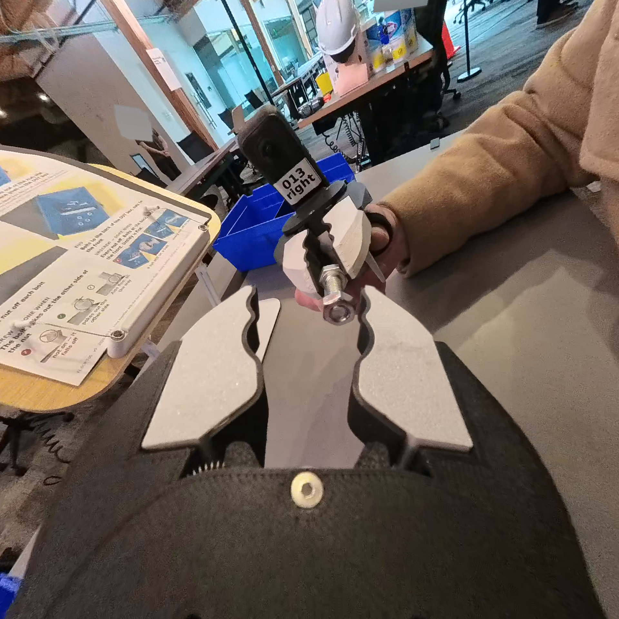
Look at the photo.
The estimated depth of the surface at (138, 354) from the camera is 225.2 centimeters.
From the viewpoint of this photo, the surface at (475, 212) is 31.4 centimeters away.
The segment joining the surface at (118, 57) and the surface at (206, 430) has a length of 703.3 centimeters.
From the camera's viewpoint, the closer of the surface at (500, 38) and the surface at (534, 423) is the surface at (534, 423).
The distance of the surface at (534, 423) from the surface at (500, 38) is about 529.5 centimeters.
